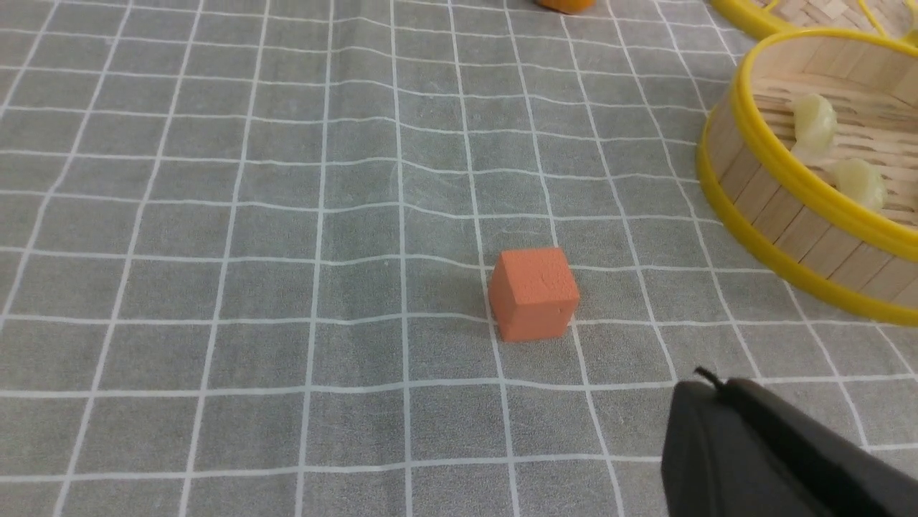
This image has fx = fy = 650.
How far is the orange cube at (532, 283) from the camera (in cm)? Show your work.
Physical span ≈ 4.8 cm
Endpoints: (530, 249), (537, 339)
Span in pixels = sqrt((537 - 530)^2 + (339 - 249)^2) = 90 px
Depth = focal length * physical span / span in pixels = 650 * 4.8 / 90 = 34.7 cm
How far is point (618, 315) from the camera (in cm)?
36.6
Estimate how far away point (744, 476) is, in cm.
8.7
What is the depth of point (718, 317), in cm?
37.6
